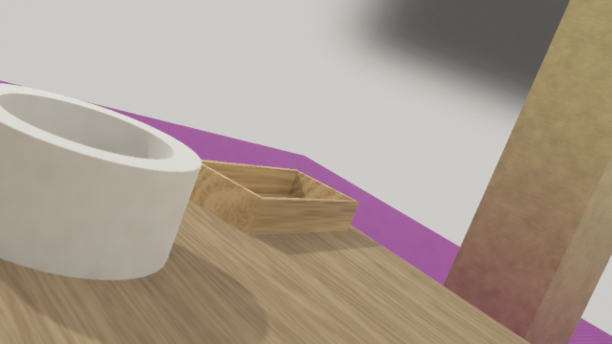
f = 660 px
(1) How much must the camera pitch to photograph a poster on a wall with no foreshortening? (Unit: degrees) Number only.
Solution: 10
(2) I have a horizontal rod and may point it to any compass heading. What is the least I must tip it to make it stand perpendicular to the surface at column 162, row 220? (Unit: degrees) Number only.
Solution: 1
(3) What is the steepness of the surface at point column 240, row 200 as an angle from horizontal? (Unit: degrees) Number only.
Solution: 90
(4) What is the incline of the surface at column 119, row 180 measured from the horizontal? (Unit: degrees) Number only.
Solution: 90
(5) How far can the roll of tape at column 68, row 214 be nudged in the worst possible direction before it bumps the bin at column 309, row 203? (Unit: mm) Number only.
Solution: 70
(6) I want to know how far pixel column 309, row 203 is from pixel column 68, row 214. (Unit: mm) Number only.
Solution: 206
